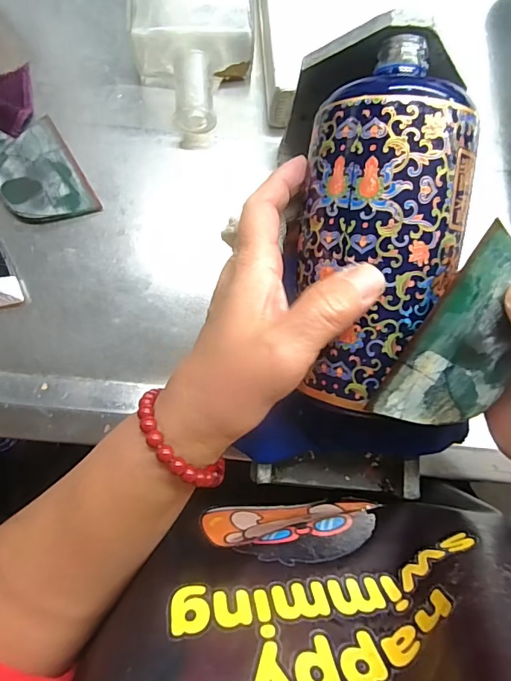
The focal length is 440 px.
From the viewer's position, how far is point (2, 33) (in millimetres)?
330

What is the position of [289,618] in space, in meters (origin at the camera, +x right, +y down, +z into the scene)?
(0.015, 0.122, 0.210)

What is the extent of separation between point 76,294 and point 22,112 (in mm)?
148

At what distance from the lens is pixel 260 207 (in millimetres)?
219

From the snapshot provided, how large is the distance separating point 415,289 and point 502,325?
0.138 feet

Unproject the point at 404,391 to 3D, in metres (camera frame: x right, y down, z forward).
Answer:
(0.068, 0.022, 0.208)

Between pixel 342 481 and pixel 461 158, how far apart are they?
20.8cm

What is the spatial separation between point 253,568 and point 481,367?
0.149m

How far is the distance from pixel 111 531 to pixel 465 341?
0.191 meters

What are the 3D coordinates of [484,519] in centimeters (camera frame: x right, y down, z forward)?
(12.5, 9.6, 25.5)

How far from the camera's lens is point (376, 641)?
0.203 metres

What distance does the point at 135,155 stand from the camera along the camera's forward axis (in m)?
0.326

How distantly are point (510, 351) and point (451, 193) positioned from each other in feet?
0.260

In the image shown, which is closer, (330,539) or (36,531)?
(36,531)

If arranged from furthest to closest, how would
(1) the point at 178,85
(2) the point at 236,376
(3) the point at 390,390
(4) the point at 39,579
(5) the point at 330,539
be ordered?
(1) the point at 178,85 → (5) the point at 330,539 → (4) the point at 39,579 → (3) the point at 390,390 → (2) the point at 236,376

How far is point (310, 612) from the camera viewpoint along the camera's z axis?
21.4cm

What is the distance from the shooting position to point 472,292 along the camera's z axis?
0.198m

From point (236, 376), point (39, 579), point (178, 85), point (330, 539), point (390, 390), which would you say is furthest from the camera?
point (178, 85)

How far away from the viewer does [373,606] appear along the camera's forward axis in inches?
8.66

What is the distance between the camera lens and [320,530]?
0.266 metres

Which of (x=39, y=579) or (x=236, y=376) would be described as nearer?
(x=236, y=376)

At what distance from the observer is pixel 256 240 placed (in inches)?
8.27

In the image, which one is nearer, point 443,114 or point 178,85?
point 443,114
